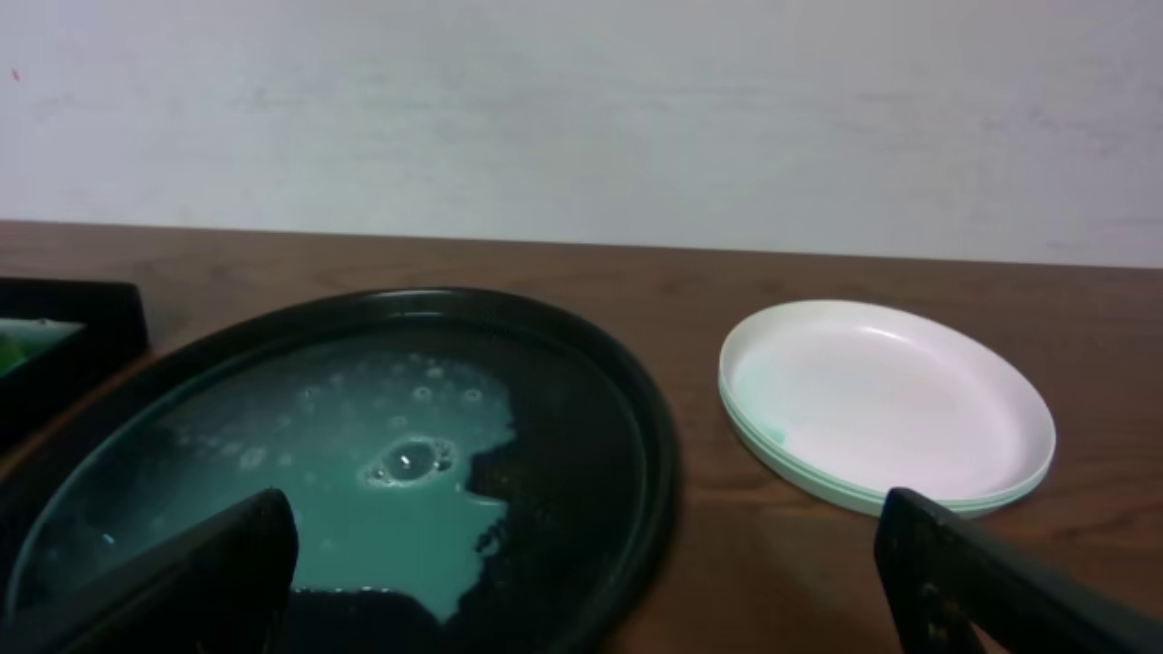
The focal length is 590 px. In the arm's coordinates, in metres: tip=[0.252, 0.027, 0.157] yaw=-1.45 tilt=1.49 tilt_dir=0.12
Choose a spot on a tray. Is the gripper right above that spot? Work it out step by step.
Tray: pixel (658, 476)
Where the gripper would land: below the picture
Error right in the picture: about 0.037 m
Error up in the picture: about 0.175 m
Picture right, in the arm's axes = (cos(yaw), sin(yaw)) = (cos(-1.45), sin(-1.45)) = (0.121, -0.993)
Picture up, in the arm's axes = (-sin(yaw), cos(yaw)) = (0.993, 0.121)
Move = error right * picture right + error up * picture up = 0.037 * (0.121, -0.993) + 0.175 * (0.993, 0.121) = (0.178, -0.016) m
Goal = tip + move = (0.252, 0.027) + (0.178, -0.016) = (0.430, 0.011) m
Distance to move = sqrt(0.178^2 + (-0.016)^2) = 0.179 m
Lined up (within 0.02 m)? 0.179 >= 0.02, so no
